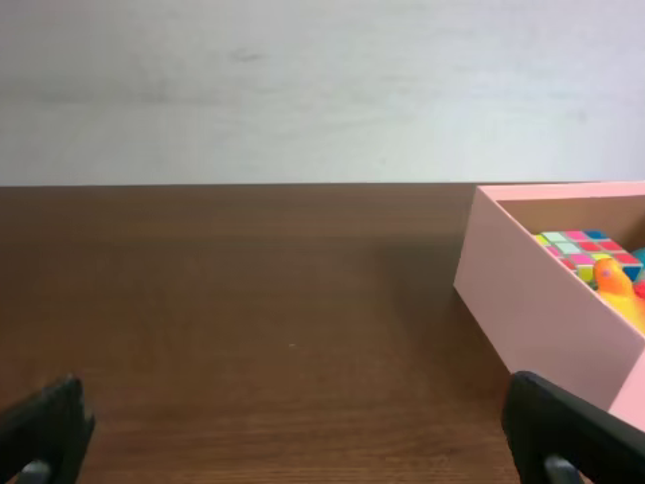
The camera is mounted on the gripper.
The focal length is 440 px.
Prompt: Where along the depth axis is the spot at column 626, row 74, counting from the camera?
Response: 0.595 m

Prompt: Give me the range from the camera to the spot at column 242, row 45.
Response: 0.537 m

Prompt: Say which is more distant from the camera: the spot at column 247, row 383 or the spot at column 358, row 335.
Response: the spot at column 358, row 335

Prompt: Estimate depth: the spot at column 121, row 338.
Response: 0.345 m

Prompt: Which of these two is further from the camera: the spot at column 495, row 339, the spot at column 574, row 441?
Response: the spot at column 495, row 339

